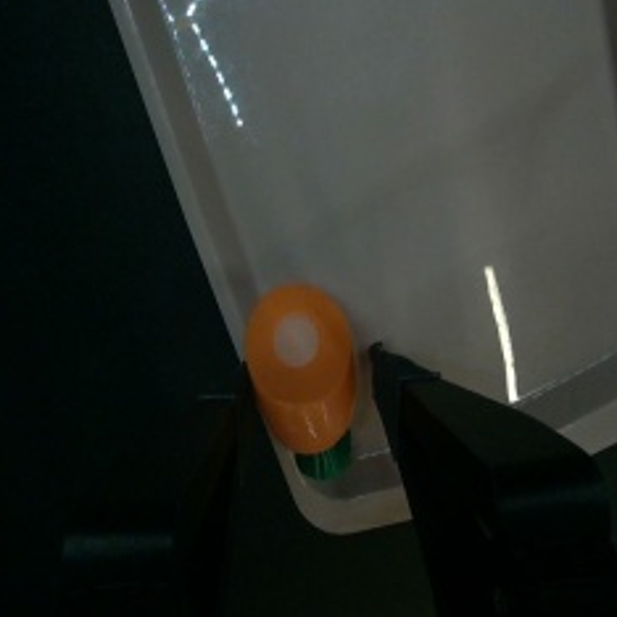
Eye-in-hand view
Question: Are the camera and point <238, 301> separated by more than 10 inches?
Answer: No

Question: What depth would a depth sensor at the camera report for the glossy pale tray near <412, 156> (inches)? Number only. If something is missing from the image, reply 'N/A'.
Answer: 5.3

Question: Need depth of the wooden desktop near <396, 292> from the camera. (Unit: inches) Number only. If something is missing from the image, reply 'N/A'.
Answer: N/A

